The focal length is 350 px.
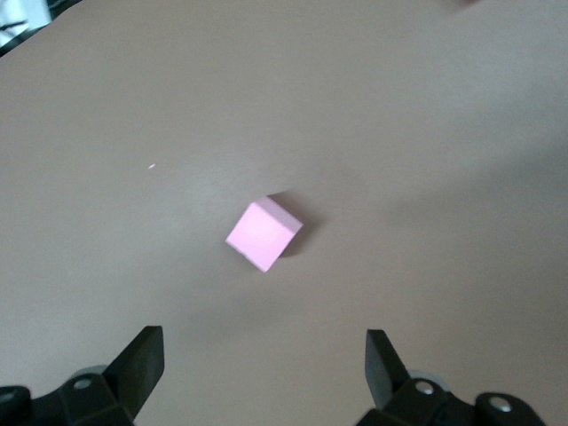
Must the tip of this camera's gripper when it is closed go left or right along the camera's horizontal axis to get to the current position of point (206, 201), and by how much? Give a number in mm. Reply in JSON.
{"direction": "left", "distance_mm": 101}

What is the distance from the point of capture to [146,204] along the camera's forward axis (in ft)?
1.634

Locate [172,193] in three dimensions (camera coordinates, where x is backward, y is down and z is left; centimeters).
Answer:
(-48.6, -3.2, 16.1)

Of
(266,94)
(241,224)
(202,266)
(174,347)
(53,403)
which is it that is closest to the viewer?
(53,403)

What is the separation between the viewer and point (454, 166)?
0.399 m

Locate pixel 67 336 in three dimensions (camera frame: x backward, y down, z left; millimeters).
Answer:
(-576, 203, 370)

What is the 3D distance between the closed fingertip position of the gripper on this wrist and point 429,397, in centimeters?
8.4

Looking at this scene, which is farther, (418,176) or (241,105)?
(241,105)

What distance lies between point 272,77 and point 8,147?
43.8 centimetres

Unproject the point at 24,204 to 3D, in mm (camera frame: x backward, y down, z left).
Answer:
(-547, -20, 421)

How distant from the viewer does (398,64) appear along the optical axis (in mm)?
394

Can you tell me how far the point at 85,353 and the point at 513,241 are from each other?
0.659 m

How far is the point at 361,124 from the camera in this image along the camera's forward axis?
1.359ft

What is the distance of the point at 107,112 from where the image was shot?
48.7cm

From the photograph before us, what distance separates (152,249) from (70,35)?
0.324m

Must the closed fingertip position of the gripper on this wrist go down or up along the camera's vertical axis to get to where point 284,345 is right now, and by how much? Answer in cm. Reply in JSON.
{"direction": "down", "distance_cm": 12.1}

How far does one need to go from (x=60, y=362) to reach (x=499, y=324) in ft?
2.244

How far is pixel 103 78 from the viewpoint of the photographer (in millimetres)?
480

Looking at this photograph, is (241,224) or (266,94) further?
(266,94)

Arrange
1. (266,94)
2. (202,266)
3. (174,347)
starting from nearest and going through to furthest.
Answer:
(266,94) < (202,266) < (174,347)

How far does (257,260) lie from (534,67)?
37.0cm

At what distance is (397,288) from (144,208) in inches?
14.53

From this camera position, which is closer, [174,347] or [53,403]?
[53,403]

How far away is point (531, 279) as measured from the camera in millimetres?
401

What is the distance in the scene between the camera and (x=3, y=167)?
544 millimetres

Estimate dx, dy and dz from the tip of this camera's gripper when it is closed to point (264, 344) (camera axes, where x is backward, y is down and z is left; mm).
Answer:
(-331, 122, 22)

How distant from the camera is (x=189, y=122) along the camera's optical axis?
462 millimetres
